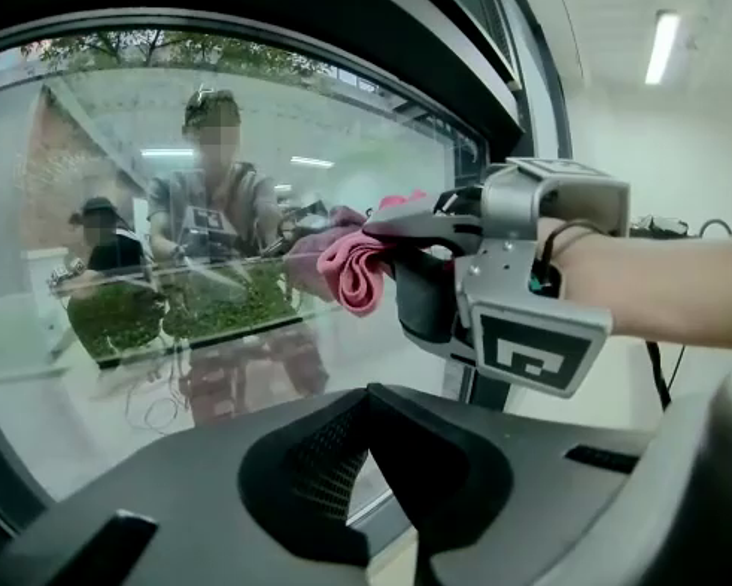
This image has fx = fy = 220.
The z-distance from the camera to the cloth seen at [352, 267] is 17.8 cm.
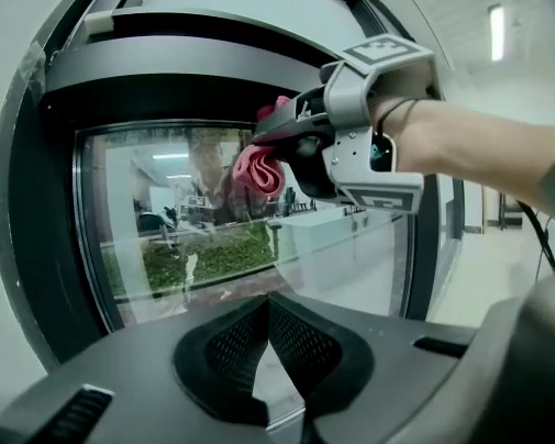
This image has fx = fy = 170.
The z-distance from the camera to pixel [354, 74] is 8.4 cm.
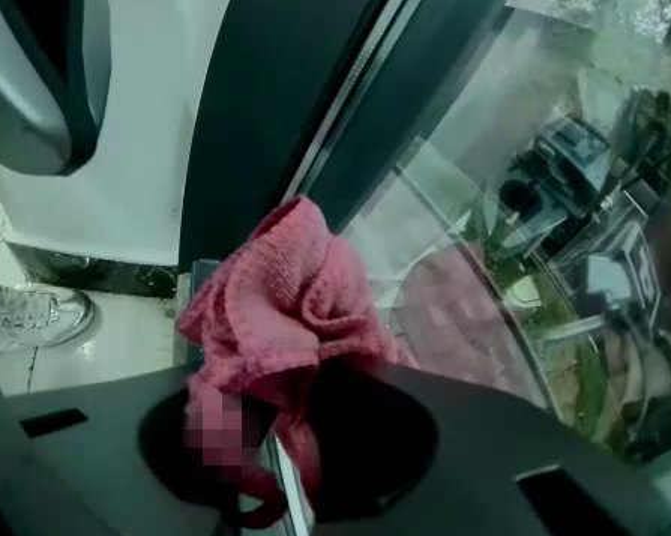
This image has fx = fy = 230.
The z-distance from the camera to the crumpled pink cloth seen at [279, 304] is 8.0 cm.
